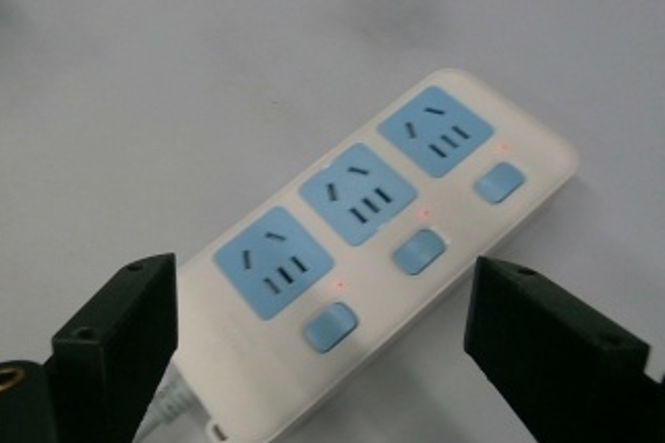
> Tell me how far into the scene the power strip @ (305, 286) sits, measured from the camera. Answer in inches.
approximately 6.4 in
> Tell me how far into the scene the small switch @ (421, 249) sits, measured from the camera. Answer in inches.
approximately 6.4 in
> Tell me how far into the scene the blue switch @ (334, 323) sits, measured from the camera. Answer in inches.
approximately 6.1 in
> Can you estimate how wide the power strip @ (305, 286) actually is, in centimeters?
approximately 6.8 cm
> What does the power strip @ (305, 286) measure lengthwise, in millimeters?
approximately 163 mm
